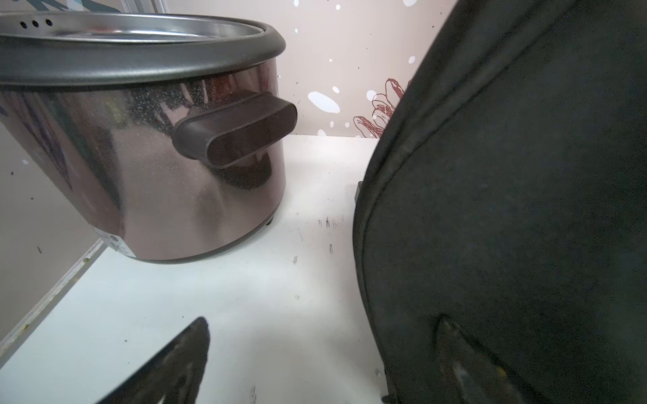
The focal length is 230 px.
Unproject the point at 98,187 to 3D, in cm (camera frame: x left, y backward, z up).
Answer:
(14.2, -14.4, 0.6)

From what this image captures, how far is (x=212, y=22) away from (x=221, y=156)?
191 millimetres

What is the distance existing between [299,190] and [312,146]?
0.400 feet

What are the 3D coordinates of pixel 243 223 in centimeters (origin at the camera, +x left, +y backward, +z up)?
(7.1, -20.5, -2.2)

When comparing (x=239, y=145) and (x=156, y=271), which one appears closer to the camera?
(x=239, y=145)

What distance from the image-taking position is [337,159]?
382mm

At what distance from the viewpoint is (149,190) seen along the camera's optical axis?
0.491ft

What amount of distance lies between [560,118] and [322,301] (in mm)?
190

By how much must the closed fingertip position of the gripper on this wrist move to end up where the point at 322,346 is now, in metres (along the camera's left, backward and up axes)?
(0.000, -0.084, -0.059)

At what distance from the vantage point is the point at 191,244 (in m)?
0.187

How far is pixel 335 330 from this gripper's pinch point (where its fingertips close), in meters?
0.107

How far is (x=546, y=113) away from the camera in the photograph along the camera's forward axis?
0.064 metres

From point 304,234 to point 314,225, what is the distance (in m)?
0.018

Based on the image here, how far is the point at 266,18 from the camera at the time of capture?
1.200 ft

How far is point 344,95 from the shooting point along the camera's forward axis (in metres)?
0.431

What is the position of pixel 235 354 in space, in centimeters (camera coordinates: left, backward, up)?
(6.6, -17.4, -11.2)

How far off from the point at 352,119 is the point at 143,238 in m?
0.388

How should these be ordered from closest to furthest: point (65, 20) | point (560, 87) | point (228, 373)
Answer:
point (560, 87), point (228, 373), point (65, 20)

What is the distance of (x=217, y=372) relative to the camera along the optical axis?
0.165 metres

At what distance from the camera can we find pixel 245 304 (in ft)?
0.659

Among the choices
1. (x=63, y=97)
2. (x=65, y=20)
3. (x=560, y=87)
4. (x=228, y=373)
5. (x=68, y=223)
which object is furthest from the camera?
(x=68, y=223)

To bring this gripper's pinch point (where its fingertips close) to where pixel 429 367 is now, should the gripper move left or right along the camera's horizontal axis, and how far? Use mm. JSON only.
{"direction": "right", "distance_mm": 47}

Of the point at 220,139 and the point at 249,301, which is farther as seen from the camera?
the point at 249,301

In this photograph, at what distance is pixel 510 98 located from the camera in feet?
0.212

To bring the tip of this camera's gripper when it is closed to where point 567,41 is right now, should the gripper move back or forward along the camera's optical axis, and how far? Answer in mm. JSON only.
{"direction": "back", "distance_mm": 38}

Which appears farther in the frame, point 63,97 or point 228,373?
point 228,373

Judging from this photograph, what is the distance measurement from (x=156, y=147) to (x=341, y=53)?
0.355 metres
